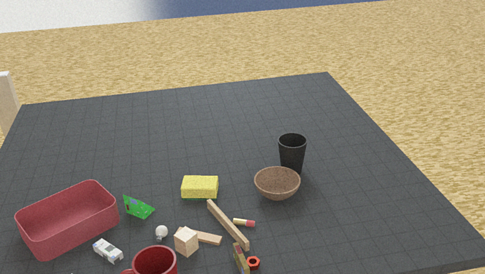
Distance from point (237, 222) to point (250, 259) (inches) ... 4.7 inches
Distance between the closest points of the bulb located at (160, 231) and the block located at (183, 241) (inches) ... 1.5 inches
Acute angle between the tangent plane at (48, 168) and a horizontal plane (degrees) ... 0°
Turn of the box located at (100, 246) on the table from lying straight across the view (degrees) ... 37°
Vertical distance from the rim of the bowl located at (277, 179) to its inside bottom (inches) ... 1.7 inches
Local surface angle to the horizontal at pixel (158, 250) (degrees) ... 88°
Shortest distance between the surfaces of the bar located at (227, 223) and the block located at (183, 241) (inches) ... 3.1 inches
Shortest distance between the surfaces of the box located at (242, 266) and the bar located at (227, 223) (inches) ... 0.7 inches
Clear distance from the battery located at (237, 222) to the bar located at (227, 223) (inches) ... 0.4 inches
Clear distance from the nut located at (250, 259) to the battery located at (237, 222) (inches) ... 3.9 inches
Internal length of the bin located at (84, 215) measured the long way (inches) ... 7.6 inches
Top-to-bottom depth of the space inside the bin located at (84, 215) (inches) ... 2.2 inches
